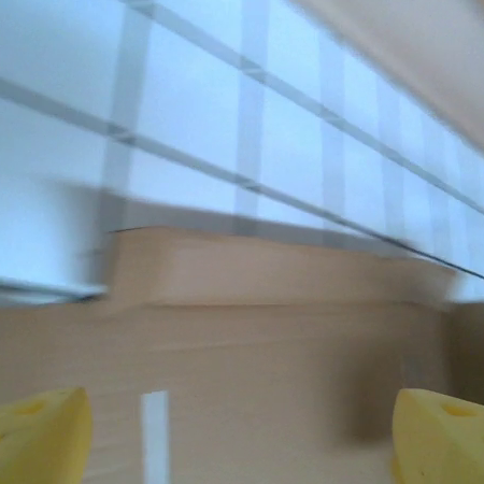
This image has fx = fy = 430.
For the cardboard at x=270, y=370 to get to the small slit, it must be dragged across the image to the left.
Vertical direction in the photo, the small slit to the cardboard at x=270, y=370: up.
